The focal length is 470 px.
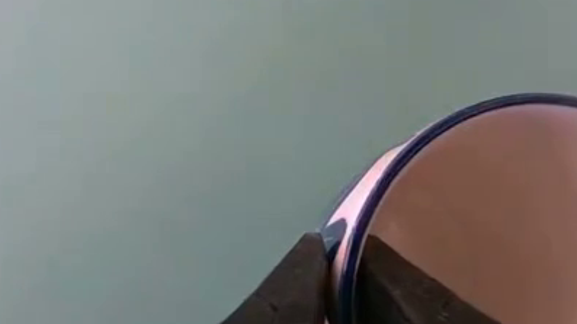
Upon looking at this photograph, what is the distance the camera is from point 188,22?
0.220 metres

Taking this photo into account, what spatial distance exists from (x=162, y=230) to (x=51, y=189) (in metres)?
0.052

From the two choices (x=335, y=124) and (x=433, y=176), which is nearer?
(x=433, y=176)

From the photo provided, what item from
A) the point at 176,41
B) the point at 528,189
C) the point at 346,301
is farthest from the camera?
the point at 176,41

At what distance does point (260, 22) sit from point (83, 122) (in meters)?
0.092

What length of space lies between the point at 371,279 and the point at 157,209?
5.51 inches

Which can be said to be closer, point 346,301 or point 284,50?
point 346,301

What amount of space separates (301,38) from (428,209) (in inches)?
4.89

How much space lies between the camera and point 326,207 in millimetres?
200

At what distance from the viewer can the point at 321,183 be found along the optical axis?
0.667ft

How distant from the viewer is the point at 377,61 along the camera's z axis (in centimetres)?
21.4

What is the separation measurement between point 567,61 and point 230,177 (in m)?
0.162

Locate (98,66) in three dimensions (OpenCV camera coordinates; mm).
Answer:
(-87, -44, 217)

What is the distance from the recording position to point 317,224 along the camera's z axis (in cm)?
20.0

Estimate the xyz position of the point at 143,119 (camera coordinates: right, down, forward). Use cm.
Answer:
(-6.5, -1.9, 21.1)

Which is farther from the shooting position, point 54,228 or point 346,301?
point 54,228

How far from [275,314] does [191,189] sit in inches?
5.63

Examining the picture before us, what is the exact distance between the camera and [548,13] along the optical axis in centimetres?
21.7

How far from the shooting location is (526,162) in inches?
4.14

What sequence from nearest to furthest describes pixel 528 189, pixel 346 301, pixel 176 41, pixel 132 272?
pixel 346 301, pixel 528 189, pixel 132 272, pixel 176 41

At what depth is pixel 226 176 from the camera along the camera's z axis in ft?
0.672

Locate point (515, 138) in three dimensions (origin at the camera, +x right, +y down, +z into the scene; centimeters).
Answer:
(5.0, -0.5, 10.2)

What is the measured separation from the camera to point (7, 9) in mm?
224
